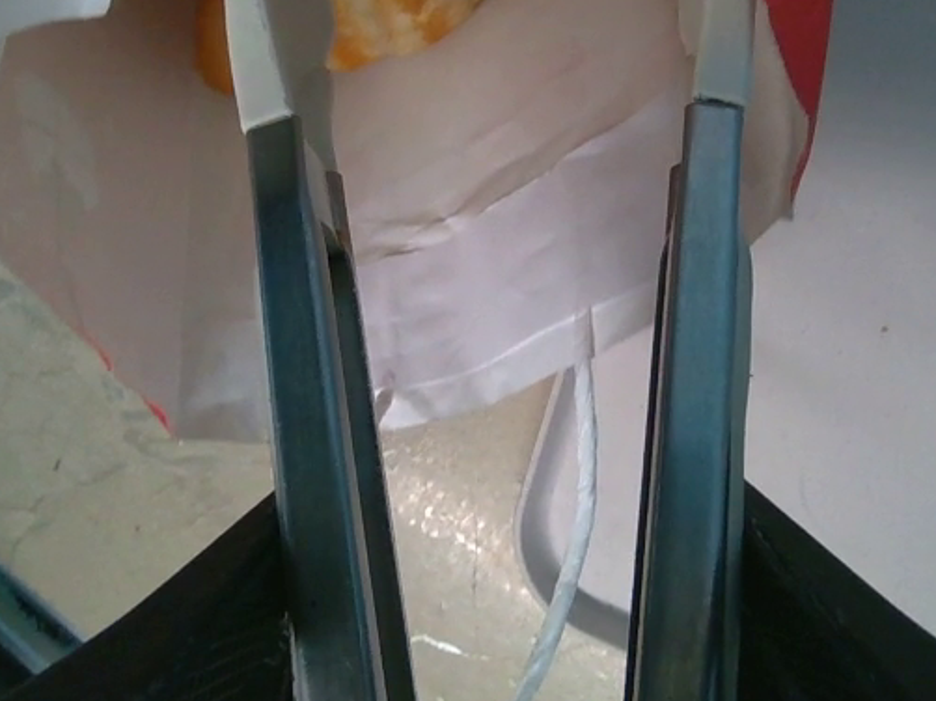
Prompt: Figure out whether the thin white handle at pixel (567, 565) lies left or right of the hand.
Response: right

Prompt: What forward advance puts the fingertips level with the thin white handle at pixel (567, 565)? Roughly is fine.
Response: 11cm

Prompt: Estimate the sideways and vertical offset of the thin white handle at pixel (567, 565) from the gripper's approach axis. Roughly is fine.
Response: right by 2cm, down by 14cm

